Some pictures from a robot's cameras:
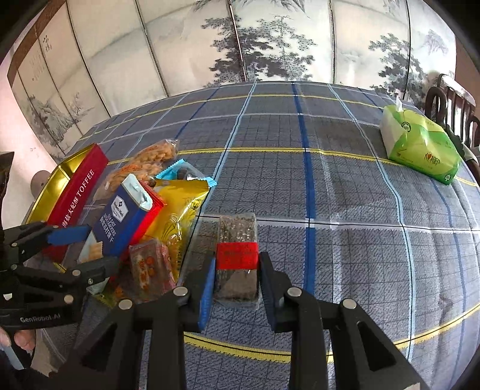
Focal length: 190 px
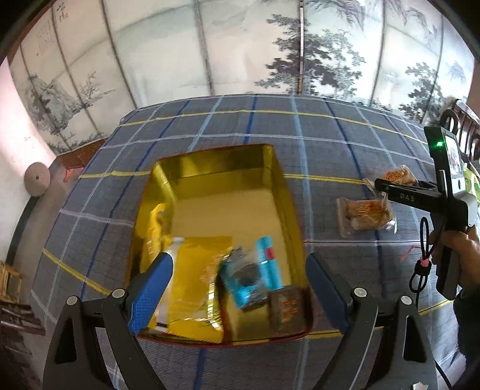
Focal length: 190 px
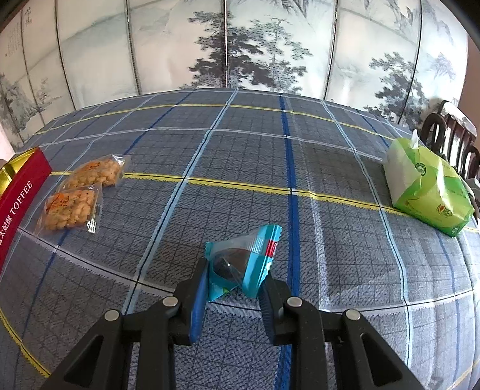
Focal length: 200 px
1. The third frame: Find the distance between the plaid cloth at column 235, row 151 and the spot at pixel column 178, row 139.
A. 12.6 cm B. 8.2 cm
B
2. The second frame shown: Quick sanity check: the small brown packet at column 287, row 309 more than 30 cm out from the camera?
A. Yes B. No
B
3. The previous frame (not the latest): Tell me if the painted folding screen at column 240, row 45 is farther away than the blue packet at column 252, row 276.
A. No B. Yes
B
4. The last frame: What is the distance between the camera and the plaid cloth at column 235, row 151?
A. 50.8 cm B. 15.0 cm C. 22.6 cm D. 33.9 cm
C
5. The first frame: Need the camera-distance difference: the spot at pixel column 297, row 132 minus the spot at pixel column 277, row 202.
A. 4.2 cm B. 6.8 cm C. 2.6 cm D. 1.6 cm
B
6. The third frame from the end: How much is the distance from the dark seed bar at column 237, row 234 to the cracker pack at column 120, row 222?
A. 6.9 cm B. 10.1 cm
B
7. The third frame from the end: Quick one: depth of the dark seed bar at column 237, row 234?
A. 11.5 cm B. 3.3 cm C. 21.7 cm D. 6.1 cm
A
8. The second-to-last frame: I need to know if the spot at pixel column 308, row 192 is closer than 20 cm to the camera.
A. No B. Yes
A
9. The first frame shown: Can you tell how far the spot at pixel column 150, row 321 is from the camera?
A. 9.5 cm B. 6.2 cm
B
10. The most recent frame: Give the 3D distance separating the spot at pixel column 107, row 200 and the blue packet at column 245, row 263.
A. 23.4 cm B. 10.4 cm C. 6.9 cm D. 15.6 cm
D
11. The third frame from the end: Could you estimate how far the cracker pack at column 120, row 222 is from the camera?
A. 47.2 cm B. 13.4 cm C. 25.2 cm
B
